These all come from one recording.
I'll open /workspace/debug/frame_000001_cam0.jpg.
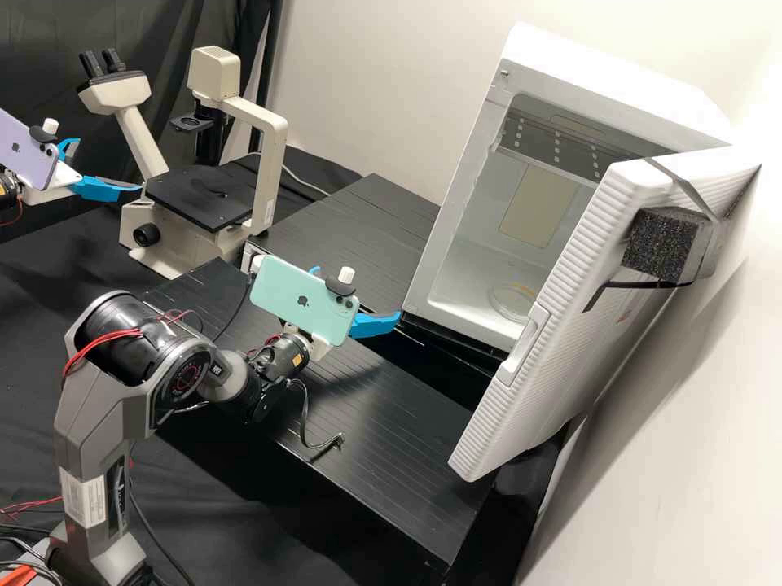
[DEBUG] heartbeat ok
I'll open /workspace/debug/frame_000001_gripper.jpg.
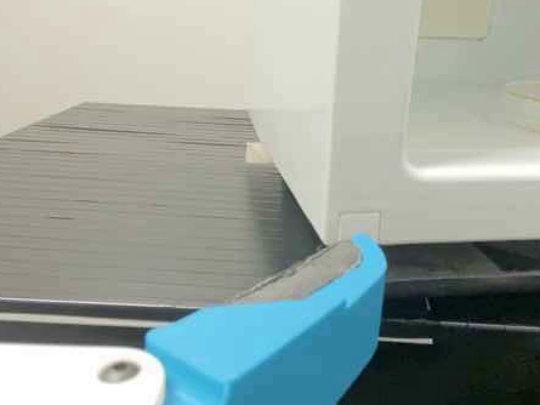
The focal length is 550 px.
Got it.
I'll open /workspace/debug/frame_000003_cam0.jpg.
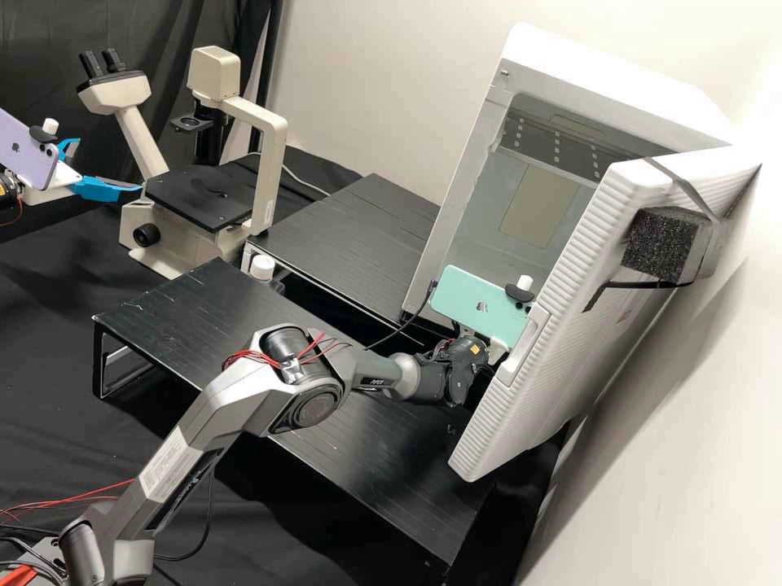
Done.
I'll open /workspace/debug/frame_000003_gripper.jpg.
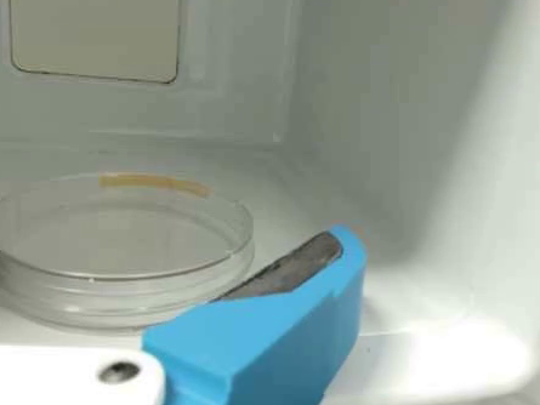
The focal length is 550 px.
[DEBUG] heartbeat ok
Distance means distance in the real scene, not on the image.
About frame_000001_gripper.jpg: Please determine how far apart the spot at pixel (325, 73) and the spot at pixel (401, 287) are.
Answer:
0.100 m
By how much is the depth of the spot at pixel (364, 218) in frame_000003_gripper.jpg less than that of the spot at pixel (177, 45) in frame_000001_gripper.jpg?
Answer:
0.732 m
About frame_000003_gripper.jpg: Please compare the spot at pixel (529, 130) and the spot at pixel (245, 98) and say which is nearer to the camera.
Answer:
The spot at pixel (529, 130)
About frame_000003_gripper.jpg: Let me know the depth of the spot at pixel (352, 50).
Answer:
0.287 m
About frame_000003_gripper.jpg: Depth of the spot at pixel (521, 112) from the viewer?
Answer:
0.169 m
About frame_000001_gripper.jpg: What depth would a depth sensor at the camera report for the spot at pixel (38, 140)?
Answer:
0.579 m
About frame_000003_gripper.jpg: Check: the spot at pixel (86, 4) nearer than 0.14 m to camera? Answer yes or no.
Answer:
No
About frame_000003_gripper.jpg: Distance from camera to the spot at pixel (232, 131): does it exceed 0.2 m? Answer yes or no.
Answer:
Yes
